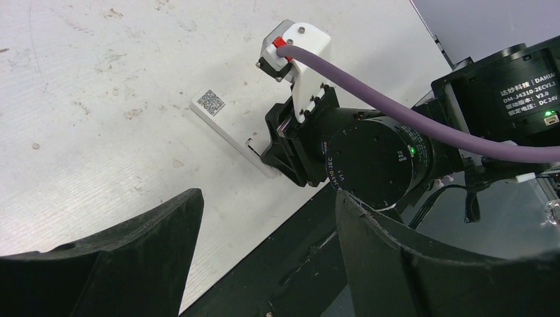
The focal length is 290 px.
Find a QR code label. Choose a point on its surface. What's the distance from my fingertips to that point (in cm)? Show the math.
Where the fingertips would meet: at (268, 194), depth ≈ 14.9 cm
QR code label: at (210, 102), depth ≈ 36.8 cm
Ahead = object depth − fingertip depth = 36.8 − 14.9 = 21.9 cm
Right of the fingertips ≈ -8.2 cm
Down from the fingertips ≈ -9.4 cm
Straight-line distance = √(ahead² + right² + down²) = √(21.9² + (-8.2)² + (-9.4)²) = 25.2 cm
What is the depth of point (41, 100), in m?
0.308
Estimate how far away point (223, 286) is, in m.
0.349
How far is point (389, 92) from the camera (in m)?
0.549
